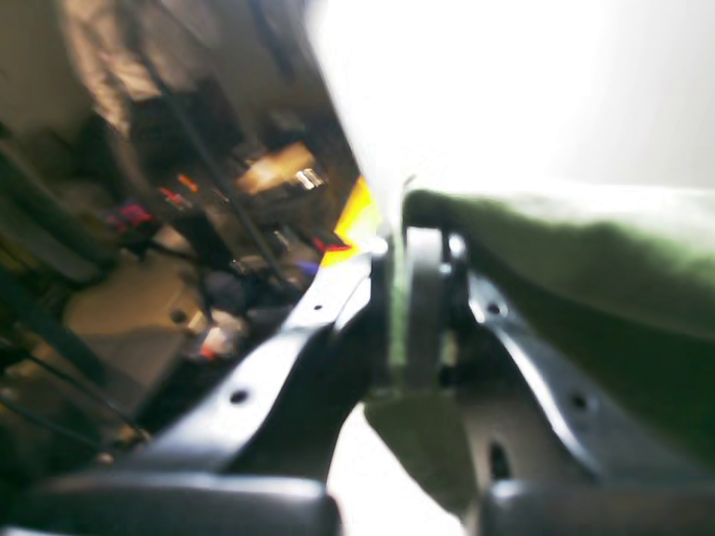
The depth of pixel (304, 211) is 39.0in.
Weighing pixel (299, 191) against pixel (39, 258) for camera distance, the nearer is pixel (299, 191).
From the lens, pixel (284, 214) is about 39.6in away.
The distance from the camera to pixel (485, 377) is 3.1in.
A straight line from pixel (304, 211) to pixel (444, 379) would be 36.1in long.
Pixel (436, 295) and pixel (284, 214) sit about 37.0in from each other.
